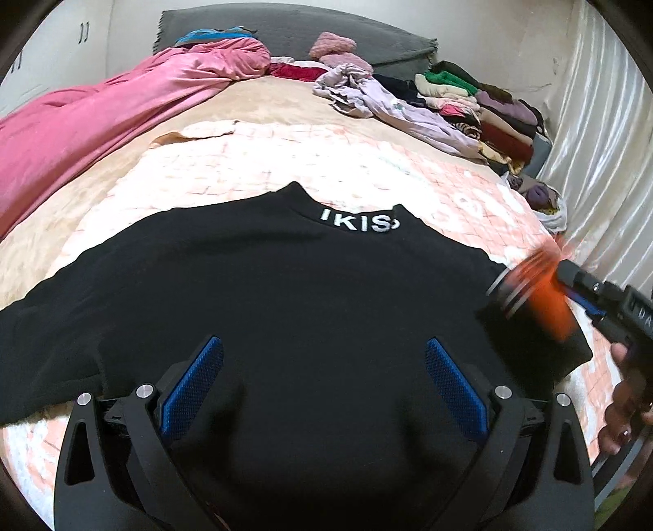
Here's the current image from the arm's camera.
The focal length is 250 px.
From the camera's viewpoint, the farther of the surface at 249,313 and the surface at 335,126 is the surface at 335,126.
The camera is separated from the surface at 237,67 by 864 millimetres.
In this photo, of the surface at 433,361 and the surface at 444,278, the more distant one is the surface at 444,278.
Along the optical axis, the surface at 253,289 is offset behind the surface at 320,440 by 55 millimetres.
